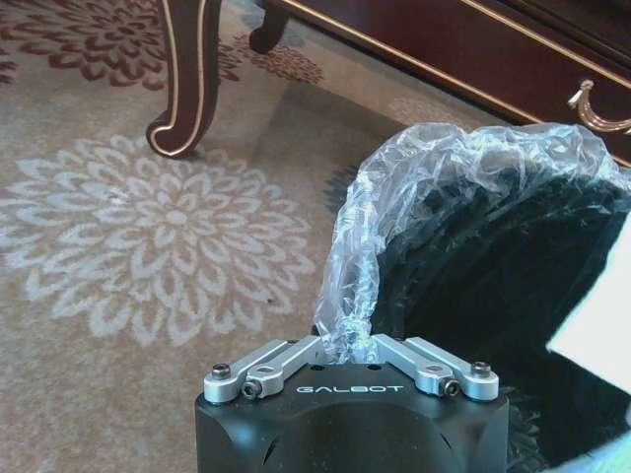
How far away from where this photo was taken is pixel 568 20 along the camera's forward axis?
49.5cm

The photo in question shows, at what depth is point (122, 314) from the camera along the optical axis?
1.524ft

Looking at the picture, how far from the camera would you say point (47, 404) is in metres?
0.37

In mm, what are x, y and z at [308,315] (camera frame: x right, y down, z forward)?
(-13, 108, 571)

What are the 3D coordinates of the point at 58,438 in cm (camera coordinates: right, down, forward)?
(-24.1, 18.2, 35.9)

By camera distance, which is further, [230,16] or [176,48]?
[230,16]

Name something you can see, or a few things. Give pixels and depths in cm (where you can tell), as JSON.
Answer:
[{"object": "curved table leg", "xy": [188, 80], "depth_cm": 61.0}, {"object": "paper", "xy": [601, 315]}]

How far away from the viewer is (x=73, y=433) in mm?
365

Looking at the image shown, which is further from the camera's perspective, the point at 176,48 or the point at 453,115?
the point at 453,115

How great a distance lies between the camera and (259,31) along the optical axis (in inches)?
47.63

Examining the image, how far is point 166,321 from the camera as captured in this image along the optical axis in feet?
1.57

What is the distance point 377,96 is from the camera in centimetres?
137.5

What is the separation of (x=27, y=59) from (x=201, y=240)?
0.54 m

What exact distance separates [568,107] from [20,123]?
0.85 m

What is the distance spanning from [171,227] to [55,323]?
0.21 meters

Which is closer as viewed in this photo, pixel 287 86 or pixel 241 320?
pixel 241 320

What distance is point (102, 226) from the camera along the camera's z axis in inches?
21.39

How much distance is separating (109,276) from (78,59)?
58.9 cm
